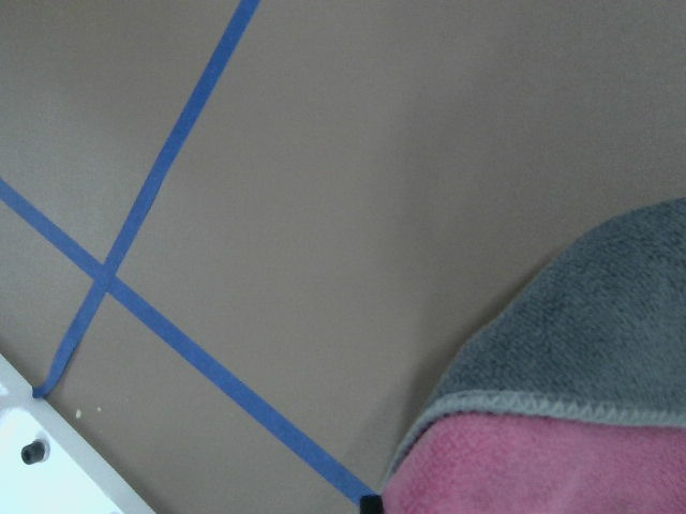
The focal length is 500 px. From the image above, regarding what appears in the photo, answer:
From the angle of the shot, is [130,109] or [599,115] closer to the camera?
[599,115]

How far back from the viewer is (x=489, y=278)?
0.20m

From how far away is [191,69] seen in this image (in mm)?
248

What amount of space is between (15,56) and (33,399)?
200 millimetres

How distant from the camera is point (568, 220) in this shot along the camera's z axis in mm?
187

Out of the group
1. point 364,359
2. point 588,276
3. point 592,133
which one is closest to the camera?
point 588,276

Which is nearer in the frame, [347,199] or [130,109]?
[347,199]

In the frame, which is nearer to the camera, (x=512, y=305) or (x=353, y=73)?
(x=512, y=305)

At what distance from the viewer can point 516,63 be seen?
0.20 m

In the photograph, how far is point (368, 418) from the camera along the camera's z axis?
0.21 metres

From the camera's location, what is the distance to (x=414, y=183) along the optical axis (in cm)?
20.8

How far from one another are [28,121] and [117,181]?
78 mm

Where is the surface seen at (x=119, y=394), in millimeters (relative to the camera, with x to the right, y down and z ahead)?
(-117, 72, 257)

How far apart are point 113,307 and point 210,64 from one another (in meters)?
0.14

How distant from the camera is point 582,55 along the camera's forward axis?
0.19 metres

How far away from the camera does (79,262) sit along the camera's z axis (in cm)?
26.9

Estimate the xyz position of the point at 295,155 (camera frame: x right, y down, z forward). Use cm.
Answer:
(-2.2, -4.6, 22.7)

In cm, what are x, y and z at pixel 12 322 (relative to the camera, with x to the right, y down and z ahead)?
(-19.2, 3.9, 28.5)

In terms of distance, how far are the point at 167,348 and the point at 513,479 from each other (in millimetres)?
173

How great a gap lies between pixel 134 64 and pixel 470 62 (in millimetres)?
173

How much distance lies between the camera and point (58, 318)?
10.75 inches

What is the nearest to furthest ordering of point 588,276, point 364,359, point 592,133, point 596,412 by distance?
point 596,412 → point 588,276 → point 592,133 → point 364,359

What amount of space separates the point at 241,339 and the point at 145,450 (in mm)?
81
